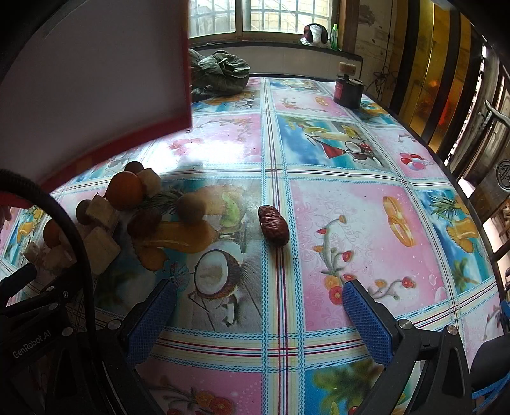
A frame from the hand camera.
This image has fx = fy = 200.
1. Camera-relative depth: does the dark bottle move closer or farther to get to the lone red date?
Closer.
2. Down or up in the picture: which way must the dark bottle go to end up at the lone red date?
Down.
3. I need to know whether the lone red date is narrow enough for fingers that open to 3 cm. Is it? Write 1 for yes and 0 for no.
1
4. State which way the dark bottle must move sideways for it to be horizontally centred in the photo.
Left.
